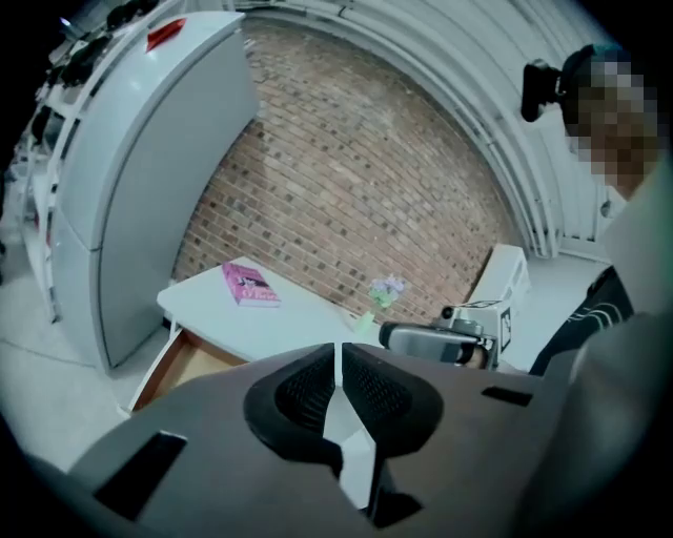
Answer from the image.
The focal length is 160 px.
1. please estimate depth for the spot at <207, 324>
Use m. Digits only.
0.321
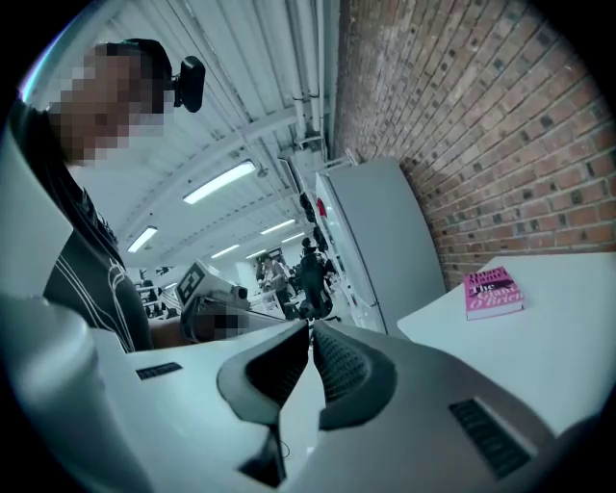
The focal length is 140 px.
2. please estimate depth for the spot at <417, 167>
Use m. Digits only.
0.776
